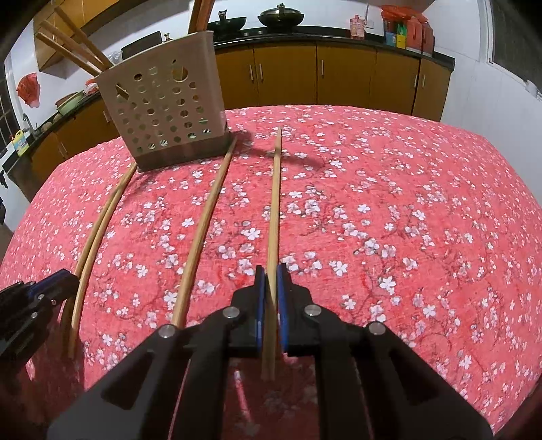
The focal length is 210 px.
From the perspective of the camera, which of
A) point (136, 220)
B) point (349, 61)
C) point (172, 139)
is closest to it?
point (136, 220)

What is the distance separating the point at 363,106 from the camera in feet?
3.99

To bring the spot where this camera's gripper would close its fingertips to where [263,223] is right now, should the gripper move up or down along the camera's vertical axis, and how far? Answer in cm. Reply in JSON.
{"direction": "up", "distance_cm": 3.4}

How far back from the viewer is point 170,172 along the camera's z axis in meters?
0.22

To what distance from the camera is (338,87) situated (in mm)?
1119

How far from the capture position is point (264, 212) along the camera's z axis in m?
0.17

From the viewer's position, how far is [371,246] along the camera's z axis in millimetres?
137

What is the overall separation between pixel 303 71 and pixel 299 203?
127.3 centimetres

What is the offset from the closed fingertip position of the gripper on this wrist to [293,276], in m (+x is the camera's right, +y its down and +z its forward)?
(0.014, -0.001, 0.001)

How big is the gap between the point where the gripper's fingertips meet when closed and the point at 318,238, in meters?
0.04

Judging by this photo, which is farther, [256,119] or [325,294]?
[256,119]

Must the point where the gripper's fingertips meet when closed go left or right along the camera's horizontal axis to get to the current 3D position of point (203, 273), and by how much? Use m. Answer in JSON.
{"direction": "left", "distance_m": 0.047}

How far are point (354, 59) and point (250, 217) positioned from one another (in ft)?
4.60

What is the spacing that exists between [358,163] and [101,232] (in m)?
0.28

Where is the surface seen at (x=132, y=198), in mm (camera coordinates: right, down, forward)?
(-156, -26, 198)

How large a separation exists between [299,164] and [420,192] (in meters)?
0.13

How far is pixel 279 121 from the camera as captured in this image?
280 mm

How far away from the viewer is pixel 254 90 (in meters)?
1.13

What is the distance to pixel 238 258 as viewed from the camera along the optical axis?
14.2 centimetres

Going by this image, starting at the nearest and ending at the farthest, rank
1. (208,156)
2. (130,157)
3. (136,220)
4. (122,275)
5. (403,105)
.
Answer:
1. (122,275)
2. (136,220)
3. (208,156)
4. (130,157)
5. (403,105)

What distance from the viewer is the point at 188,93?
168 mm

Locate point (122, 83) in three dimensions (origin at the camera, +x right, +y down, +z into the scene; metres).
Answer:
(-0.152, -0.141, 0.136)

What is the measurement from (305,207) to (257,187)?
0.05 m

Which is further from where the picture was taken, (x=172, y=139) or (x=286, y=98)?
(x=286, y=98)

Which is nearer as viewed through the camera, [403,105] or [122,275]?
[122,275]

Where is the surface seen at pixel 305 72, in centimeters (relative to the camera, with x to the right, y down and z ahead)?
(21.8, -92.2, 104.7)

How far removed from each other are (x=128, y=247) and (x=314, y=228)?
0.16 metres
